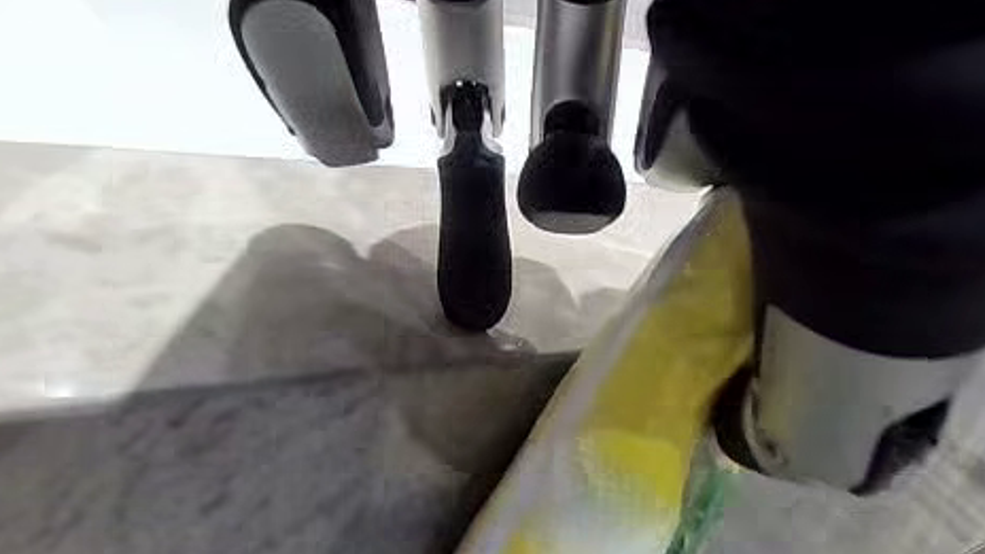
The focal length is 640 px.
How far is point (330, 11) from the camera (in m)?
0.097
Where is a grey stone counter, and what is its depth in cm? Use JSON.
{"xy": [56, 274], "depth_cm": 10.0}
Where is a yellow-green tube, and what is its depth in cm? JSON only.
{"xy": [606, 489], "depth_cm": 10.0}
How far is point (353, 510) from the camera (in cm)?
11.9
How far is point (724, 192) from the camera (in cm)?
9.9
